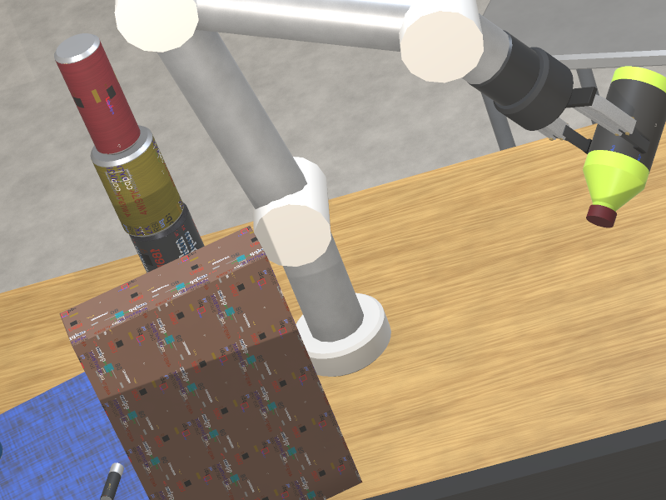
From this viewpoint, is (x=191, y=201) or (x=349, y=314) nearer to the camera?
(x=349, y=314)

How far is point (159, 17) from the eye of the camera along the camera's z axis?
2.187 metres

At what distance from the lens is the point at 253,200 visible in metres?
2.352

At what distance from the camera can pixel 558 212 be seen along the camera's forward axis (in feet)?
8.443

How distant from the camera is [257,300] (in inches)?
85.10

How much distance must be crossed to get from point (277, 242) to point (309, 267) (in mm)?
58

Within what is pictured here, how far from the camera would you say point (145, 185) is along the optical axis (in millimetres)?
2486

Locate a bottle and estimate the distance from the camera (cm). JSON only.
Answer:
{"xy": [618, 156], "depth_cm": 232.6}

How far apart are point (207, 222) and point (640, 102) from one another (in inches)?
82.28

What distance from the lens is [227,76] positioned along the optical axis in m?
2.260

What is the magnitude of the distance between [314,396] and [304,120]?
231.9 cm

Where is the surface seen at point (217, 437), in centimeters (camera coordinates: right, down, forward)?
(-11.5, 18.7, 223.2)

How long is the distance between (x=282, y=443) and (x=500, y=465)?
0.649m

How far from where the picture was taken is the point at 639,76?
2352 mm

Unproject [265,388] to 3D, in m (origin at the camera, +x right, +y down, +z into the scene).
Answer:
(-0.068, 0.138, 2.219)

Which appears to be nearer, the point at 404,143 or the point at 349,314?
the point at 349,314

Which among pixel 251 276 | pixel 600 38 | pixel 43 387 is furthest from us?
pixel 600 38

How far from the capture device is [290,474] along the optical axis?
228.5 centimetres
